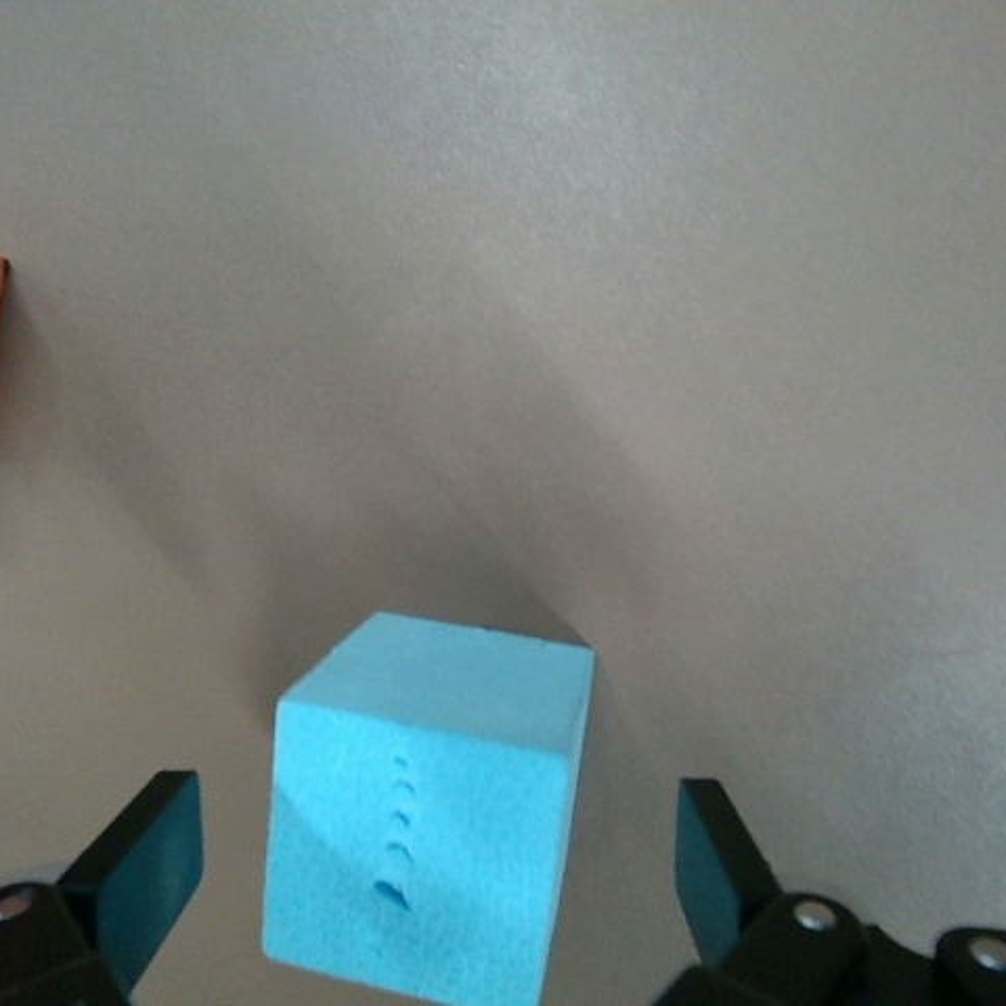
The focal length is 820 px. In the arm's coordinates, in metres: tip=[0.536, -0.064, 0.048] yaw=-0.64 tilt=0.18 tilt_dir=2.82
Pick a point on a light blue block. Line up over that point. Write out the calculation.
Light blue block: pixel (430, 742)
Spot straight below the gripper: (439, 819)
Error right in the picture ~ 0.000 m
Error up in the picture ~ 0.020 m
Picture right, in the arm's axes = (cos(yaw), sin(yaw)) = (cos(-0.64), sin(-0.64)) = (0.802, -0.597)
Picture up, in the arm's axes = (-sin(yaw), cos(yaw)) = (0.597, 0.802)
Move = error right * picture right + error up * picture up = 0.000 * (0.802, -0.597) + 0.020 * (0.597, 0.802) = (0.012, 0.016) m
Goal = tip + move = (0.536, -0.064) + (0.012, 0.016) = (0.548, -0.048) m
Distance to move = sqrt(0.012**2 + 0.016**2) = 0.02000 m
Already lined up (within 0.02 m)? 0.02000 >= 0.02, so no
